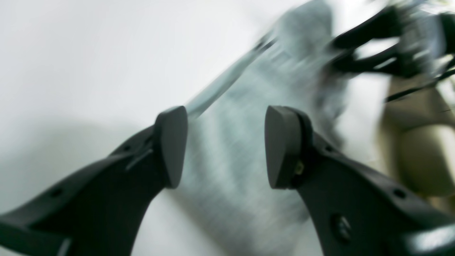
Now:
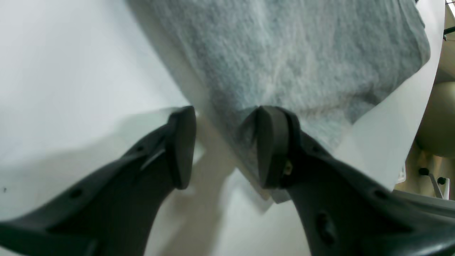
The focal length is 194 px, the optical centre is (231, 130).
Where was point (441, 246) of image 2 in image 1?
on the gripper
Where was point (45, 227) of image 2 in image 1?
on the gripper
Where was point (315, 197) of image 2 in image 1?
on the gripper
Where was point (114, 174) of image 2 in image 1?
on the gripper
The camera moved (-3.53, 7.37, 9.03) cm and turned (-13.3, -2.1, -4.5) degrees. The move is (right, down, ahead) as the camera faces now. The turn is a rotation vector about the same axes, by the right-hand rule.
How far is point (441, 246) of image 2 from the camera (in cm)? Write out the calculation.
Match in image 1: it moves with the camera, so can't triangulate
Depth by eye ≈ 4.2 cm
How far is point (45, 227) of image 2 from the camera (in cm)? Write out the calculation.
Match in image 1: it moves with the camera, so can't triangulate
Depth by eye ≈ 4.3 cm
